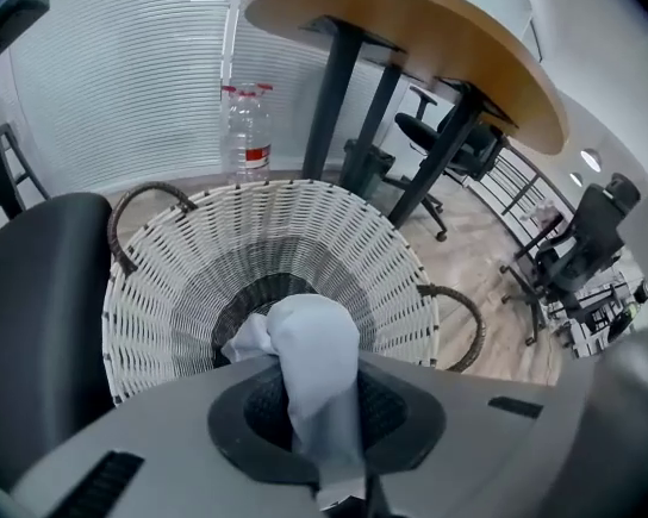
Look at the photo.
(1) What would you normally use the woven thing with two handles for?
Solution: Holding laundry or household items
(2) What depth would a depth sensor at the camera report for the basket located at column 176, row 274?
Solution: Looks like 23.3 cm.
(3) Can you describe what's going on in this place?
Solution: This looks like an office, with a wooden table on dark legs, black office chairs and a pale wood-look floor. In front, a gripper holds a whitish cloth over a white wicker basket. Clear bottles with red caps stand on the floor behind it, near a ribbed, pale panel.
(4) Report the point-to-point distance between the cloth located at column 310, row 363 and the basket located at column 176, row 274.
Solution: My estimate is 26.8 cm.
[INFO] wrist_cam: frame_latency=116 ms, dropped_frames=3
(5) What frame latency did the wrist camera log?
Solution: The logged frame latency was 116 ms.
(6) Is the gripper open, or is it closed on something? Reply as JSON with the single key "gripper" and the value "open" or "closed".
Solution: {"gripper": "closed"}
